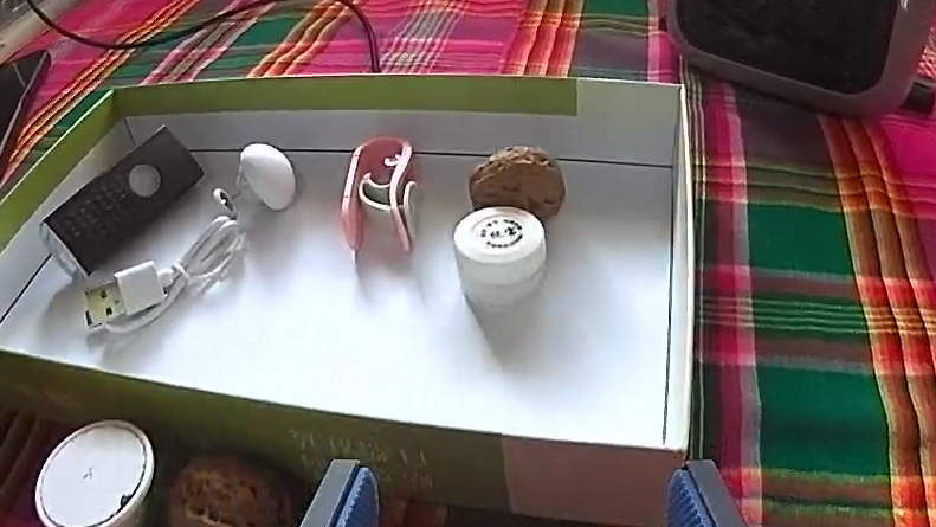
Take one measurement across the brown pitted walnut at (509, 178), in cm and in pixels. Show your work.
Real size ≈ 2.9 cm
Edge pixels: (473, 171), (565, 190)
Size in pixels = √((565 - 473)² + (190 - 171)²) = 94 px
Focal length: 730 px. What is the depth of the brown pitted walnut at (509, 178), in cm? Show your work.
Distance from the camera = focal length × real size / size in pixels = 730 × 2.9 / 94 = 22.5 cm
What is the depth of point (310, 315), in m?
0.220
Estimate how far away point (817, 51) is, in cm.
26.5
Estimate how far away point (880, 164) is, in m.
0.263
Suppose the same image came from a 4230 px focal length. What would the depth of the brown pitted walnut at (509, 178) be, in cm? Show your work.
Distance from the camera = focal length × real size / size in pixels = 4230 × 2.9 / 94 = 130.5 cm
